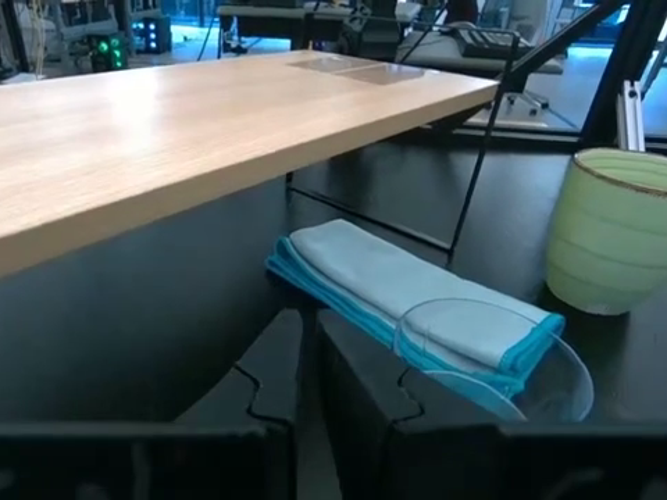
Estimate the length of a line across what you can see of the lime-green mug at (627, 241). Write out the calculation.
Physical size ~ 12.2 cm
Endpoints: (619, 313), (638, 153)
Size in the image = sqrt((638 - 619)**2 + (313 - 153)**2) = 161 px
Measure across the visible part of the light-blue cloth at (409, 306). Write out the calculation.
Physical size ~ 19.9 cm
Endpoints: (275, 248), (536, 362)
Size in the image = sqrt((536 - 275)**2 + (362 - 248)**2) = 285 px
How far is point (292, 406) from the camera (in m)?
0.063
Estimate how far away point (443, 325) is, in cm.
29.0
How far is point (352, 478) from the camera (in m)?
0.078
